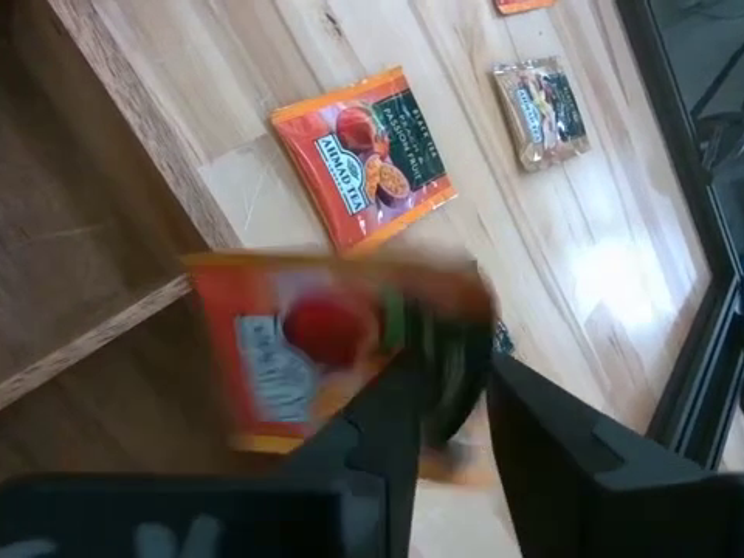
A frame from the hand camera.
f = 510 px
**Question:** Check whether the end effector's approach axis comes within 5 cm of the red-orange tea sachet at x=312, y=357.
a: Yes b: No
**Answer:** a

